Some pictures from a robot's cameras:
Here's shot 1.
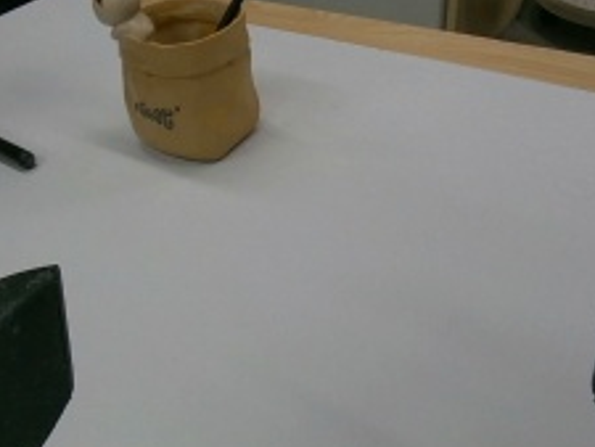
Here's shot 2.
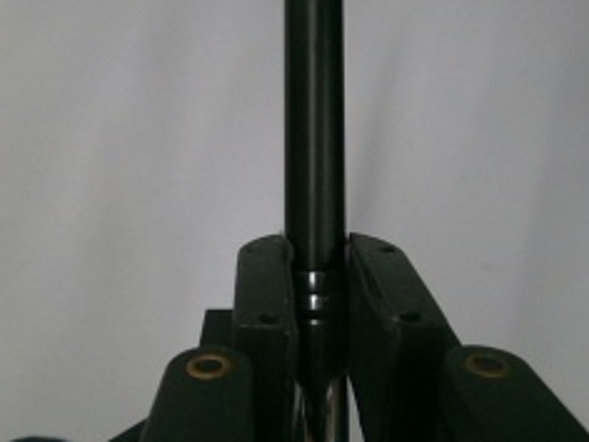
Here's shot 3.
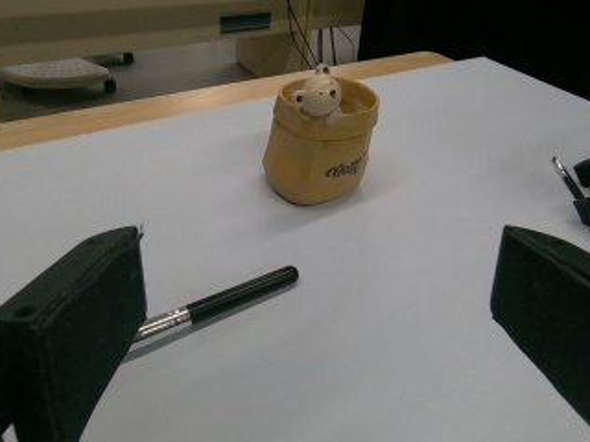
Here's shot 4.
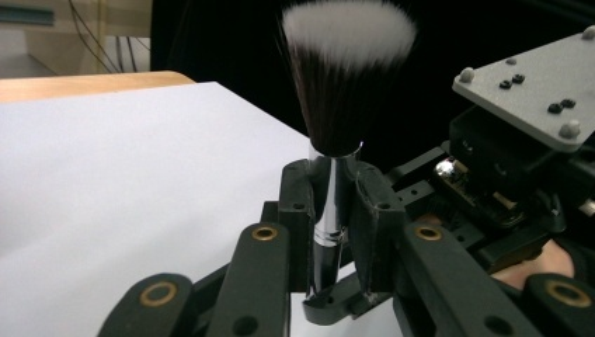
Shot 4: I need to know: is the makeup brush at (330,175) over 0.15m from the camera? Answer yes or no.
No

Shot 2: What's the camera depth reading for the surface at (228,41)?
0.215m

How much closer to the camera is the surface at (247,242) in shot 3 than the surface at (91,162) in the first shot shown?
0.086m

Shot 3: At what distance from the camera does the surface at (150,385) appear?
0.198m

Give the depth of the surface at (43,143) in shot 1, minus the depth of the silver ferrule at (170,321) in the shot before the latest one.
0.176m

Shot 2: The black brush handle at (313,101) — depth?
0.089m

